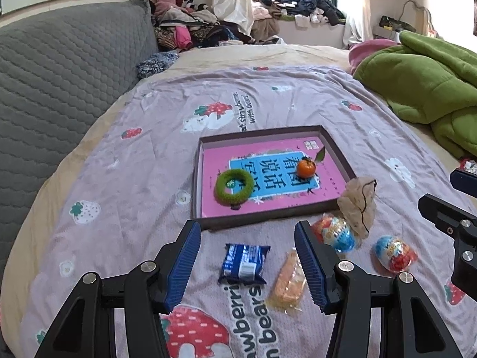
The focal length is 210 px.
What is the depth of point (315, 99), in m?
0.651
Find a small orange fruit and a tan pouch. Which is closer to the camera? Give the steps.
Small orange fruit: pixel (306, 167), depth ≈ 39.9 cm
Tan pouch: pixel (358, 200), depth ≈ 29.1 cm
Comparison: 29.1 < 39.9
Closer: tan pouch
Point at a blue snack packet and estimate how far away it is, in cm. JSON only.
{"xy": [245, 263], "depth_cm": 27.2}
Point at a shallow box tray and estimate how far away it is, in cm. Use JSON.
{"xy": [265, 216], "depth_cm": 33.8}
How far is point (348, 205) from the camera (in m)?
0.293
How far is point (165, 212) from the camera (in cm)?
35.7
